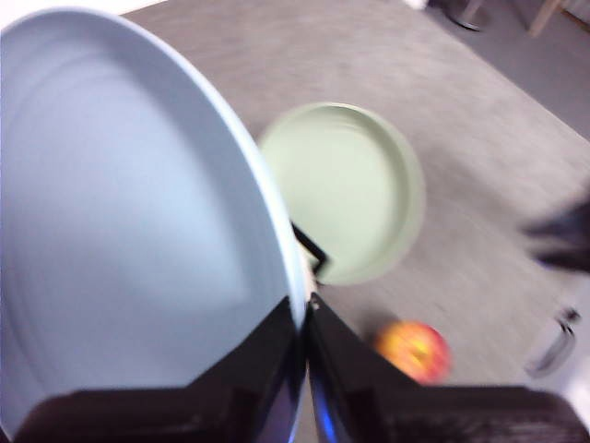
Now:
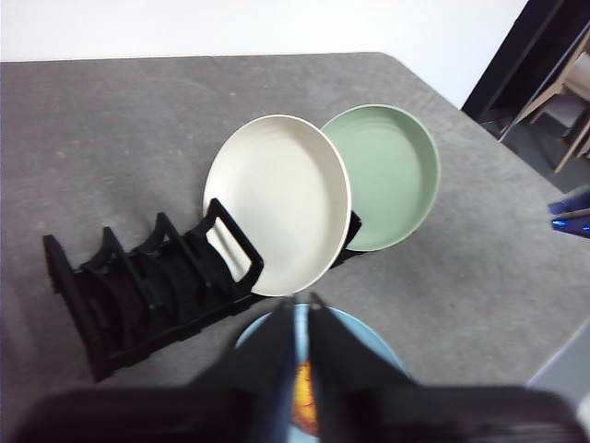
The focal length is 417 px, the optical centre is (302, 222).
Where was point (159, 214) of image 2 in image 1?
hidden
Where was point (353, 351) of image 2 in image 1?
on the gripper
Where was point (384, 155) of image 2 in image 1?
[351, 158]
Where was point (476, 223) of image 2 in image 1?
[460, 186]
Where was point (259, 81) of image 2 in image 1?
[181, 33]
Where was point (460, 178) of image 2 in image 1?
[439, 125]
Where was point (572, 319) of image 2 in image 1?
[565, 287]
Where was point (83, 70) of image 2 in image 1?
out of view
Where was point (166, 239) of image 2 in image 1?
hidden
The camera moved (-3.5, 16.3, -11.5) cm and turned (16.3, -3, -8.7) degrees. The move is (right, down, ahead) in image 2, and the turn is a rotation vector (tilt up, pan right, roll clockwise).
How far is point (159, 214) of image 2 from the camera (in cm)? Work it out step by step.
In image 1: hidden, so can't triangulate
Depth by eye ≈ 44.7 cm
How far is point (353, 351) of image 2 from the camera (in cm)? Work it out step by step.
In image 1: it moves with the camera, so can't triangulate
Depth by eye ≈ 9.2 cm
